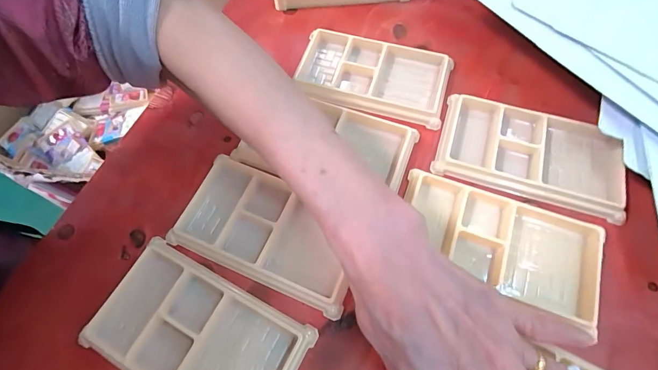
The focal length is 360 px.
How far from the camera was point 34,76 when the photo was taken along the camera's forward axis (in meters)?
0.201

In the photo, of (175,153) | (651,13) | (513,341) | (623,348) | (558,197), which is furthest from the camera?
(651,13)

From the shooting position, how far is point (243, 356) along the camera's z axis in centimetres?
23.1

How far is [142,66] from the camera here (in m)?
0.206

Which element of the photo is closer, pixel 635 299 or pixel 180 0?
pixel 180 0

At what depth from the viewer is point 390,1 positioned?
1.238 feet

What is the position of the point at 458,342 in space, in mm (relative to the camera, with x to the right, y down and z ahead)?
(64, 79, 183)

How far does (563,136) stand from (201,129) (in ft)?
0.999

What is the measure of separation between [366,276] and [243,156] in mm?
153

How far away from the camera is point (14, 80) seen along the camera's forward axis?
199 millimetres

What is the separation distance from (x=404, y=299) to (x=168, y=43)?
19.0 cm

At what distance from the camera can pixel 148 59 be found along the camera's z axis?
0.201m

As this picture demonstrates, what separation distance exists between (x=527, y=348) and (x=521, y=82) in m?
0.227

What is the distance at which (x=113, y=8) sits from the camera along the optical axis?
189mm

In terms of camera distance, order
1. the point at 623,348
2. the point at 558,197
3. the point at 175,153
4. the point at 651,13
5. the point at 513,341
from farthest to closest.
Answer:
the point at 651,13
the point at 175,153
the point at 558,197
the point at 623,348
the point at 513,341

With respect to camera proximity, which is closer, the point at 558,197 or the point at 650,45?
the point at 558,197

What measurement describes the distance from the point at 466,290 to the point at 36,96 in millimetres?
283

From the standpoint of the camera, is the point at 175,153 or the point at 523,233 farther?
the point at 175,153

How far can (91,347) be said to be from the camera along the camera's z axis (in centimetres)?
23.1

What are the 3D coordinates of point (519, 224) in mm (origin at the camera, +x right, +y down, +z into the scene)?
(137, 28, 263)

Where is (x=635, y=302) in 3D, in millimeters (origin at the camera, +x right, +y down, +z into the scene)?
(201, 77, 243)

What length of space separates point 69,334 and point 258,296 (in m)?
0.128

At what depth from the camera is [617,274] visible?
9.83 inches
